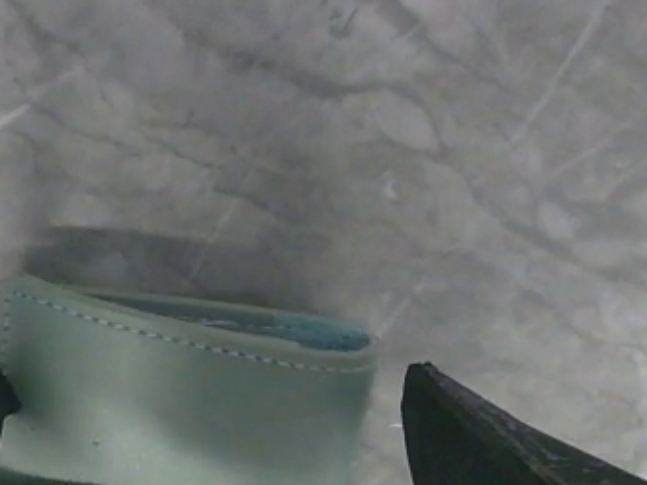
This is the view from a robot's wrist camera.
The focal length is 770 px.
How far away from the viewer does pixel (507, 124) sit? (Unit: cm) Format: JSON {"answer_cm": 15.2}
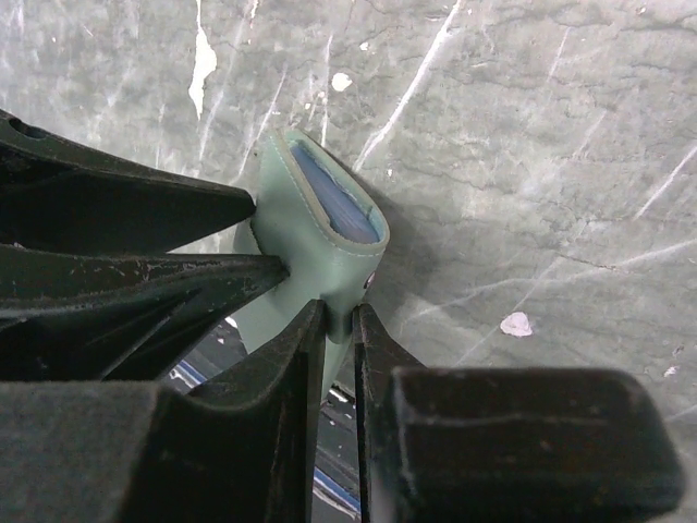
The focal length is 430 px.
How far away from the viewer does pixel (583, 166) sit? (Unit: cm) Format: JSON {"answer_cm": 11.8}
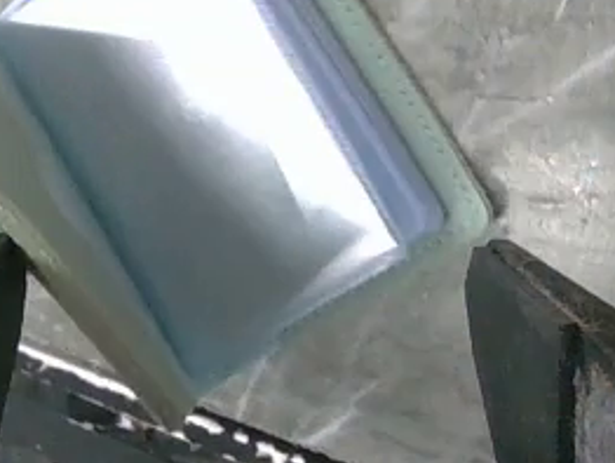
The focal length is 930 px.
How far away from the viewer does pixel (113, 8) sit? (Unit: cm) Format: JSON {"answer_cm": 20.9}
